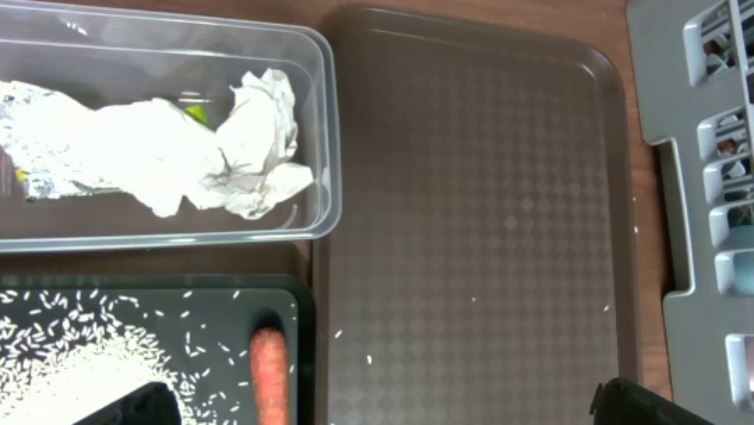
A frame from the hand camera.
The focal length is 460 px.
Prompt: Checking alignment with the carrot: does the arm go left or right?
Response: left

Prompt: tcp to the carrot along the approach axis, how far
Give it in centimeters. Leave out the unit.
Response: 18.6

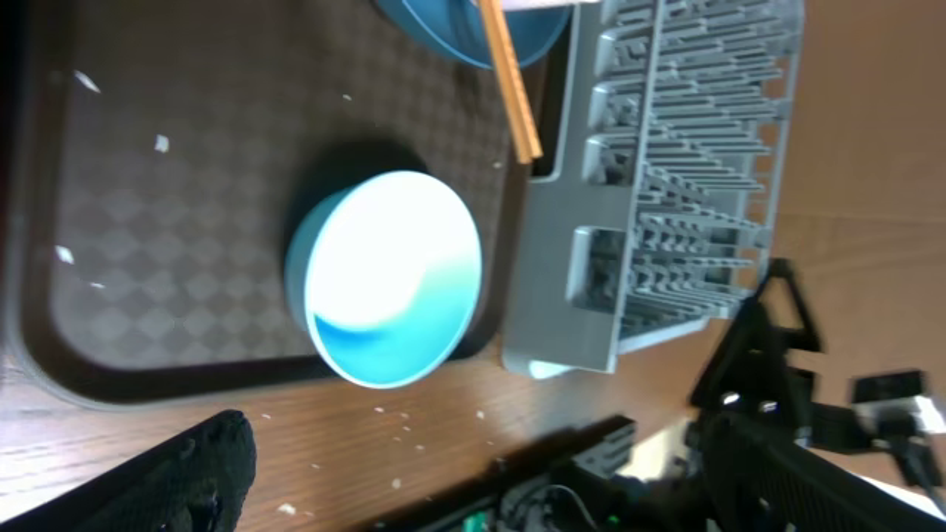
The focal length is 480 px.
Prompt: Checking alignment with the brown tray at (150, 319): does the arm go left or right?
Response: left

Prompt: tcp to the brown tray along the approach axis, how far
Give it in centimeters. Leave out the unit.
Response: 11.3

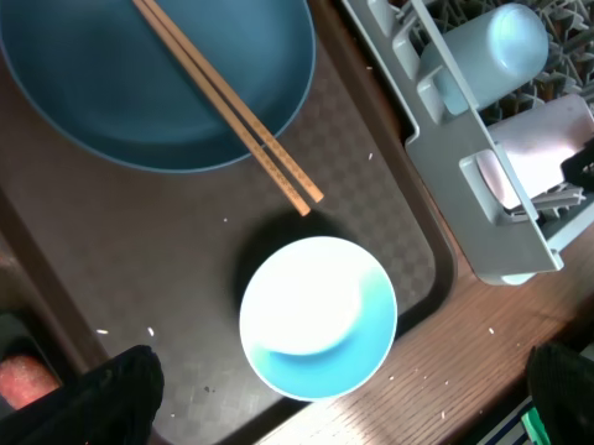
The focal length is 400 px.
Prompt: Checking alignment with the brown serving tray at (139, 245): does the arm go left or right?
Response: left

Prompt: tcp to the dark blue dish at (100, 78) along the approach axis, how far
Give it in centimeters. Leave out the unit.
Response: 24.7

